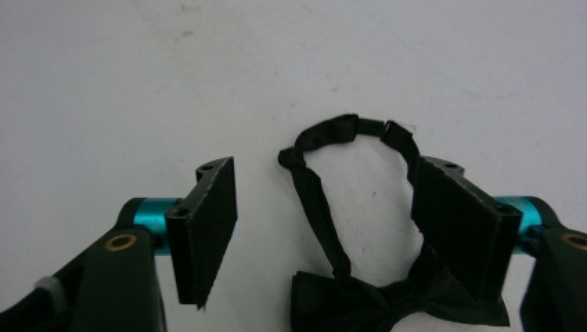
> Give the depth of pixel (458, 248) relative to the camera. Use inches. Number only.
3.2
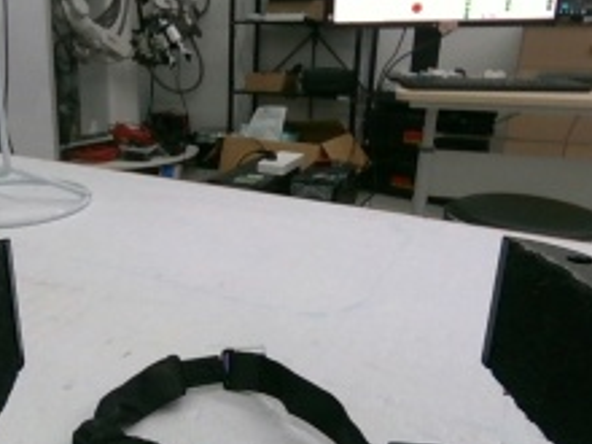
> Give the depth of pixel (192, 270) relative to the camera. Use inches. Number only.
13.5
